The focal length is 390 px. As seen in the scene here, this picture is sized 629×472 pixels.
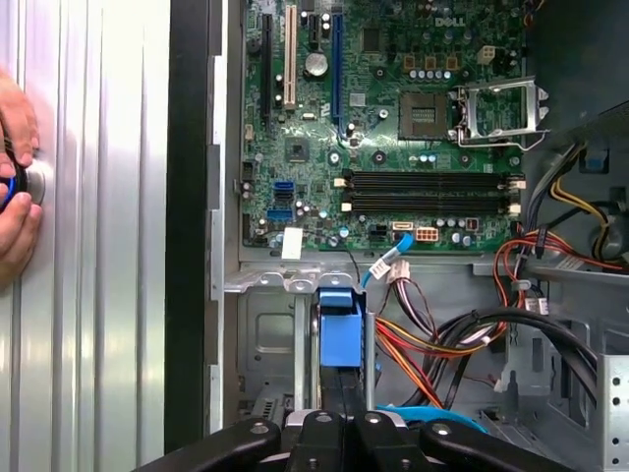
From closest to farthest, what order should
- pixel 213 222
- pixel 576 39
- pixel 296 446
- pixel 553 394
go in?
pixel 296 446 → pixel 213 222 → pixel 576 39 → pixel 553 394

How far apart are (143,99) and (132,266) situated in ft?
0.516

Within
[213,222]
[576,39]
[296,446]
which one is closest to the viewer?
[296,446]

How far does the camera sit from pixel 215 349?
0.623 feet

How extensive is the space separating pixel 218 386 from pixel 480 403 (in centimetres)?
26.6

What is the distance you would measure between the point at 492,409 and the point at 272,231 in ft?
0.841

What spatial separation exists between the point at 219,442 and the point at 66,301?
340mm

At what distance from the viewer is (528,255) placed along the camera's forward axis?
1.058ft

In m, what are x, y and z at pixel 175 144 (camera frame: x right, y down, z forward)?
(-0.066, -0.046, 0.185)

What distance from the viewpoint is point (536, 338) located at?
295mm

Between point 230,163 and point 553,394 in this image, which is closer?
point 230,163

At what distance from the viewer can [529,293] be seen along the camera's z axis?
12.28 inches

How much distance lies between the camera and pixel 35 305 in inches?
14.31

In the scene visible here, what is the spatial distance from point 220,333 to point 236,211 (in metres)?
0.157

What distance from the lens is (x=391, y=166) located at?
0.340 m

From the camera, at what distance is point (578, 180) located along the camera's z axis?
0.346m

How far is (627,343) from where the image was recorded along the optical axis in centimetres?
21.9

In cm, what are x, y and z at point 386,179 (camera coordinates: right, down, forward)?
(6.2, -5.3, 33.5)

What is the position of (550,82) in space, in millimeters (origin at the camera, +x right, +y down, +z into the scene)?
(190, -128, 309)

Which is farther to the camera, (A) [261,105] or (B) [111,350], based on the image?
(B) [111,350]

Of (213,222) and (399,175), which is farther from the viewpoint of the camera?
(399,175)

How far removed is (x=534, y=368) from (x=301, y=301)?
209 millimetres

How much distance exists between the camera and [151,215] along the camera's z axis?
1.189 feet
